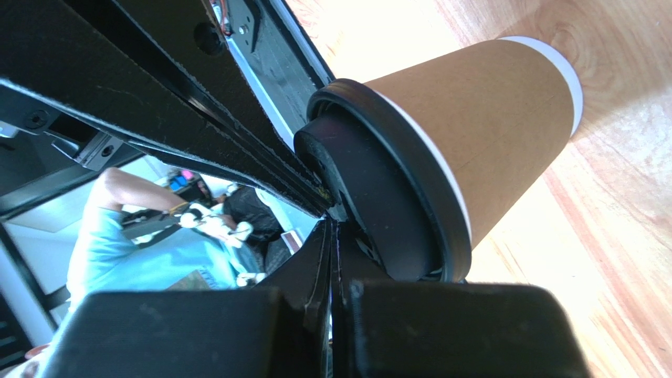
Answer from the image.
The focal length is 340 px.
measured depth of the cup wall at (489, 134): 10.6 centimeters
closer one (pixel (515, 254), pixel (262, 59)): pixel (515, 254)
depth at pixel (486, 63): 12.4 centimeters
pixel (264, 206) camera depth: 102.3 centimeters
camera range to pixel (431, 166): 9.5 centimeters
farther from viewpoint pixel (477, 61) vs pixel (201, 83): pixel (477, 61)
